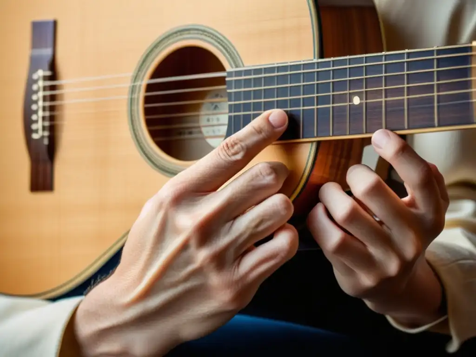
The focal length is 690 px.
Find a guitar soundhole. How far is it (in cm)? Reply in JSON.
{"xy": [186, 103], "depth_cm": 61.6}
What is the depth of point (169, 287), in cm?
47.2
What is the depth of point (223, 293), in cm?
46.1
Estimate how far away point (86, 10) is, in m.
0.616
